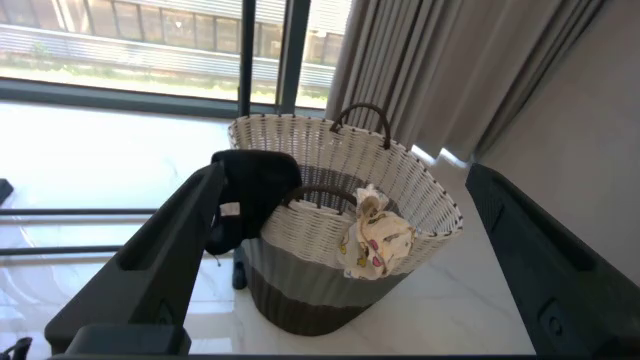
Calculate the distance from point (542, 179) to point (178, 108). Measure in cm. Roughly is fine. 143 cm
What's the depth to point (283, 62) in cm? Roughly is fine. 125 cm
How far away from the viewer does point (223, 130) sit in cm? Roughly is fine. 130 cm
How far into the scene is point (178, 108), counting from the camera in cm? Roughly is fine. 128 cm
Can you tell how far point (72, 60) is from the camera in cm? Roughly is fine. 114 cm
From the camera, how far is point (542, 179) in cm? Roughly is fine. 119 cm
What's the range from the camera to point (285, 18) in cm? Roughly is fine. 118 cm
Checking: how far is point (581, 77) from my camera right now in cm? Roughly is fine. 110 cm
